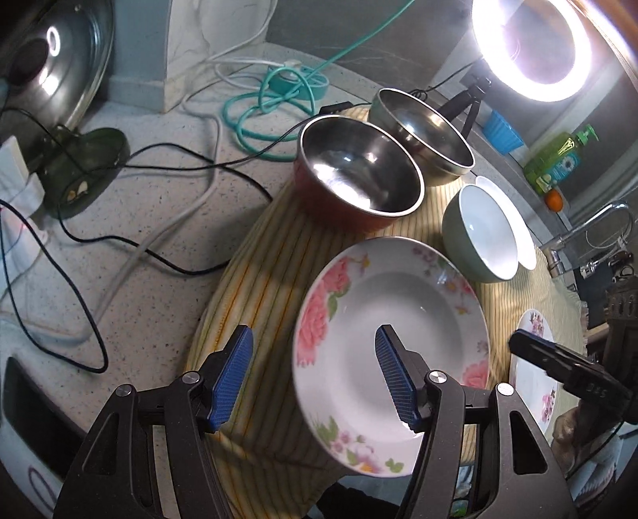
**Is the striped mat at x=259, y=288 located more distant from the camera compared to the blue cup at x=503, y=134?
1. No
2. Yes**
1.

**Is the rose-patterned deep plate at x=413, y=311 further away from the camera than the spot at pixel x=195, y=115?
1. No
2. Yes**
1.

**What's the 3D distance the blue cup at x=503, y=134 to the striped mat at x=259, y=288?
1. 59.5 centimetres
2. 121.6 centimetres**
1.

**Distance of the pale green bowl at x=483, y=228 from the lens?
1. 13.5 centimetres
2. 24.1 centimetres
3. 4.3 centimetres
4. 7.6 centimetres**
2.

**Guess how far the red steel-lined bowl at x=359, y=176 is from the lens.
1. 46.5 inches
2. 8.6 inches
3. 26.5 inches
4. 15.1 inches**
2.

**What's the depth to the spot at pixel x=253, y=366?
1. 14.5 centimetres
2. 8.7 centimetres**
1.

